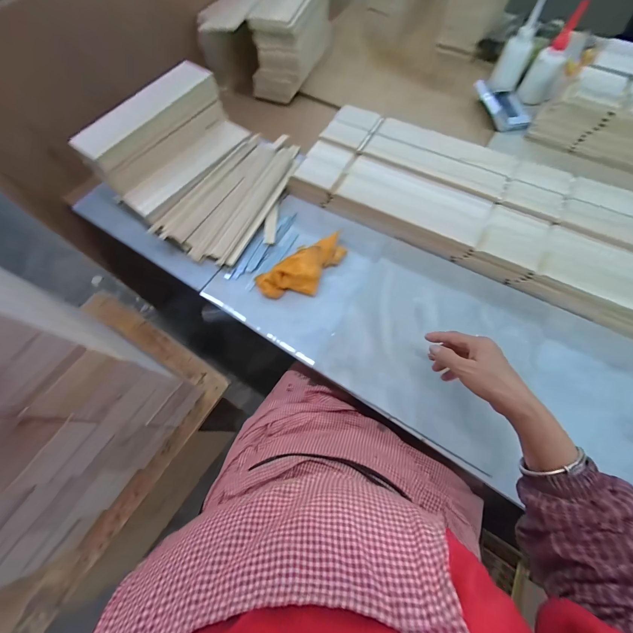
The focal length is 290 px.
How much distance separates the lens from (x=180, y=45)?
0.76m

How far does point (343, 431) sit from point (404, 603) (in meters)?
0.30

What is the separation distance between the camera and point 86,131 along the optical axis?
499 millimetres

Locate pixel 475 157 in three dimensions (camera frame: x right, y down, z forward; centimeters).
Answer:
(31.2, -31.3, 56.5)

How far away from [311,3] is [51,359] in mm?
869

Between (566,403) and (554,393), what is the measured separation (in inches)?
0.93

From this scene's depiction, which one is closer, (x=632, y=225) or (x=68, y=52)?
(x=632, y=225)

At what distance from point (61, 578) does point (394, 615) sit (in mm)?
798

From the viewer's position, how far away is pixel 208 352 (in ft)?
4.29

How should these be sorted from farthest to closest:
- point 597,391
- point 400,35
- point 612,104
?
point 400,35 → point 612,104 → point 597,391

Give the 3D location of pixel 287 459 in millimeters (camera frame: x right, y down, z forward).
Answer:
(-39, 196, 392)

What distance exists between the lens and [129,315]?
2.731 ft

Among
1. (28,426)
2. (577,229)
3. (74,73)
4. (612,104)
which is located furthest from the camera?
(74,73)

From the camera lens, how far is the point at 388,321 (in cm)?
50.2

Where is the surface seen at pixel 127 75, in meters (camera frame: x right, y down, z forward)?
(-0.471, -0.600, 0.716)

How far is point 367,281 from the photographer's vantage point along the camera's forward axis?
1.746 feet

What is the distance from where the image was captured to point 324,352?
0.49 m

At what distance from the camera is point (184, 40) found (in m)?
0.76

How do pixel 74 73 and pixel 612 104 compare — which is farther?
pixel 74 73

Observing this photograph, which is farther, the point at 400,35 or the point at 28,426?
the point at 400,35

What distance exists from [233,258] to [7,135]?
51.8 centimetres

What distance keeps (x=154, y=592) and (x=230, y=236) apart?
511 mm

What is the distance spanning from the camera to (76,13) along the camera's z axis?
22.48 inches
